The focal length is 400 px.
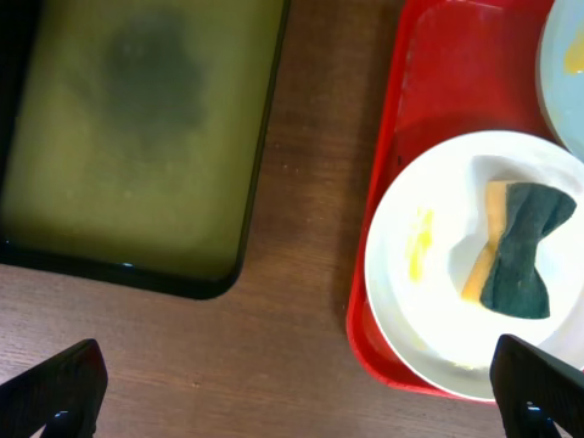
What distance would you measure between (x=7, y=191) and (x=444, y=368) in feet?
1.10

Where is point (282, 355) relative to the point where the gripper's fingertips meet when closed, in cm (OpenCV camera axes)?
(-0.8, 6.5, 19.1)

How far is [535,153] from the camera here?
0.28 metres

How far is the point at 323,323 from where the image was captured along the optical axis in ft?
0.94

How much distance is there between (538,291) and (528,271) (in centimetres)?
1.4

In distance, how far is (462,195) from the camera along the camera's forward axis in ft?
0.94

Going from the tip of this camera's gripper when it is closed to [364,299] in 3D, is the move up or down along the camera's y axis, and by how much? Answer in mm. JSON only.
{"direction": "down", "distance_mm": 25}

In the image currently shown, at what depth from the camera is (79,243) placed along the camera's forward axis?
11.08 inches

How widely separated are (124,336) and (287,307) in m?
0.12

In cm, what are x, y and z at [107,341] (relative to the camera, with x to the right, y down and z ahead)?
(-13.2, 8.8, 28.4)

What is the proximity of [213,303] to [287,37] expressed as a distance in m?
0.20

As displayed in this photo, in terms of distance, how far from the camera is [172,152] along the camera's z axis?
28.4 cm

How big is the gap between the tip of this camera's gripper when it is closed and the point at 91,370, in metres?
0.05

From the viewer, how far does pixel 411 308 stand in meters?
0.29

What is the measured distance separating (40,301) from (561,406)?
314mm

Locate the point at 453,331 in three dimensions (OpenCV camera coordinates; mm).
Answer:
(118, 83, 286)

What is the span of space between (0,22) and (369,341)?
327mm

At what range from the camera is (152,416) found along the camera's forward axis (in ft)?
0.93

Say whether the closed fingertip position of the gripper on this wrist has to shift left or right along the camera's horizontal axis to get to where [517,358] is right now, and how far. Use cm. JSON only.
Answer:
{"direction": "right", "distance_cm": 4.8}

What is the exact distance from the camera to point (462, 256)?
0.29 m

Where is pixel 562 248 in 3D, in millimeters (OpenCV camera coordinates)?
(201, 22, 287)

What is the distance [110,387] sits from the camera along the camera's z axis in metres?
0.28
